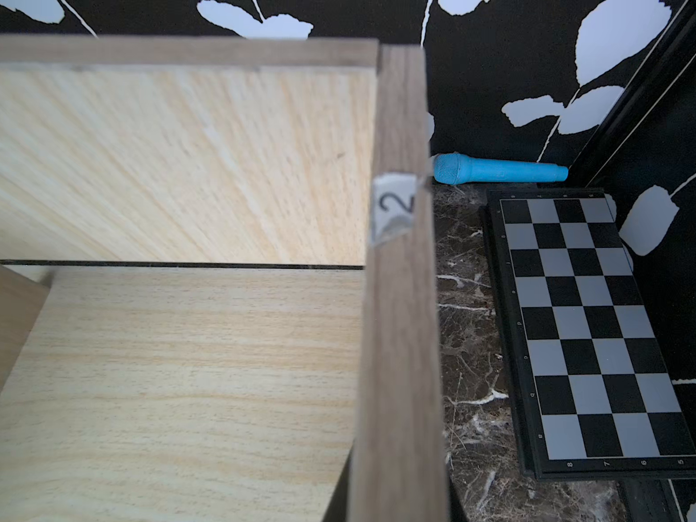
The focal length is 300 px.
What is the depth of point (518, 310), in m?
0.382
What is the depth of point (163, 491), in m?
0.137
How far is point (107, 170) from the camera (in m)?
0.099
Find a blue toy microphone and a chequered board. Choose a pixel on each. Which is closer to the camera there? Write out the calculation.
Blue toy microphone: at (456, 168), depth ≈ 48.1 cm
Chequered board: at (605, 422), depth ≈ 33.2 cm
Comparison: 33.2 < 48.1
Closer to the camera: chequered board
